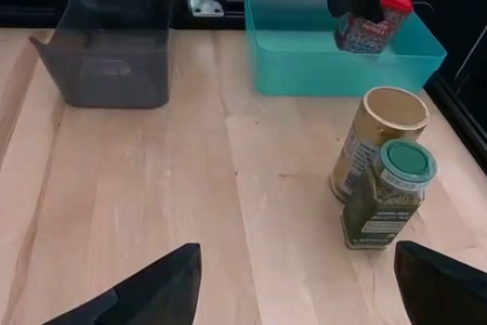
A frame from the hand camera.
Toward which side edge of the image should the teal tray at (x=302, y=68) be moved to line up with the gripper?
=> left
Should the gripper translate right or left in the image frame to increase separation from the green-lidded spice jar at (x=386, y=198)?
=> left
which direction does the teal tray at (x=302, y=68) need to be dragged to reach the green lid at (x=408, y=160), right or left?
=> right
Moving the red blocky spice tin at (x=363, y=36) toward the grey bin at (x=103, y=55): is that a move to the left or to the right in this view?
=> left
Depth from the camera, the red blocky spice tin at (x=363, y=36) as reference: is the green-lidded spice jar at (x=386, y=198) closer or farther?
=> closer
